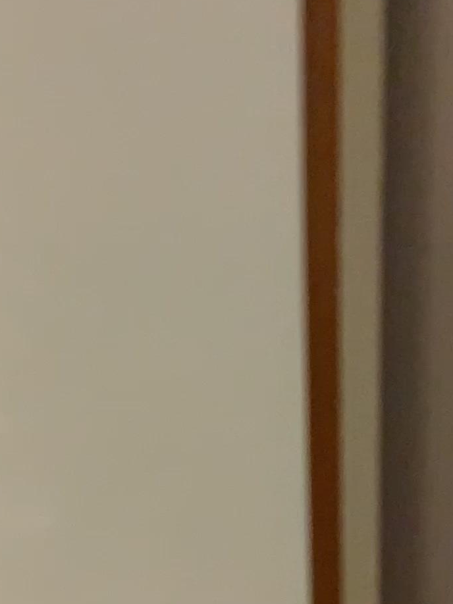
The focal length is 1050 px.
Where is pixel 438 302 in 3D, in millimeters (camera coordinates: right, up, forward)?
(120, -1, 604)

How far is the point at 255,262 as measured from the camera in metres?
0.45

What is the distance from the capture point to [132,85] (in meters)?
0.43

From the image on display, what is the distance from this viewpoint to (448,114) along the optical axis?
0.53 meters

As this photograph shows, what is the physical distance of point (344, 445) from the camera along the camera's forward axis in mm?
729

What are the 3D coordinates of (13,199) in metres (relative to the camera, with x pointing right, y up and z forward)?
(-0.09, 0.04, 0.43)

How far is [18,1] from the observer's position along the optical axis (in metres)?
0.42

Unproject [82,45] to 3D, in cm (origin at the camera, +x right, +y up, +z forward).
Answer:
(-6, 10, 42)

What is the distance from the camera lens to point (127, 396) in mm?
460

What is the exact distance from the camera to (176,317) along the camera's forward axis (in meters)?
0.45

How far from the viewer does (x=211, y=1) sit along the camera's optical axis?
42 centimetres

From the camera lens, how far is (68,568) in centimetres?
48
